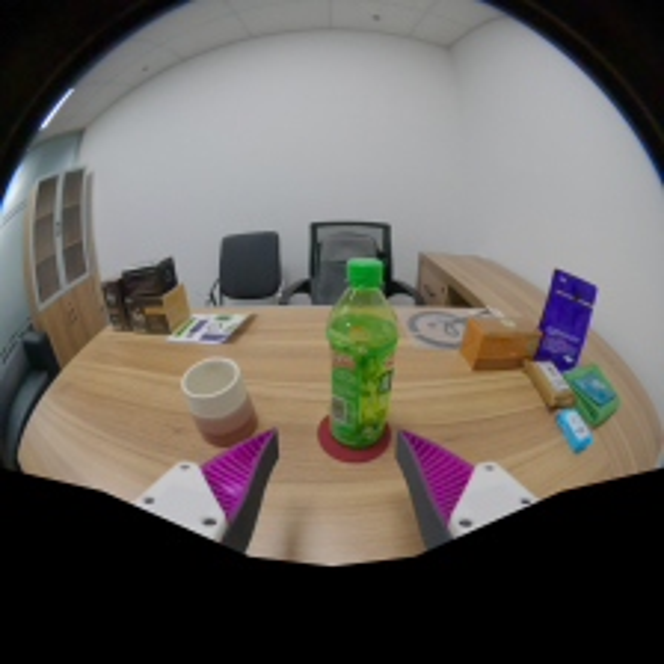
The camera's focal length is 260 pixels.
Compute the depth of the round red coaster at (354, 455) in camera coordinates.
about 26.7 centimetres

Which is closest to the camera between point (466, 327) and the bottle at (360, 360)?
the bottle at (360, 360)

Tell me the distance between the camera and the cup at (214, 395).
about 24.1 centimetres

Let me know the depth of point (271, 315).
about 59.9 centimetres

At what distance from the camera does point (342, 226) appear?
about 122.6 centimetres

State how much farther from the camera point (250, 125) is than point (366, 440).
about 90.4 centimetres

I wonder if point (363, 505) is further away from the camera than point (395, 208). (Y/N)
N

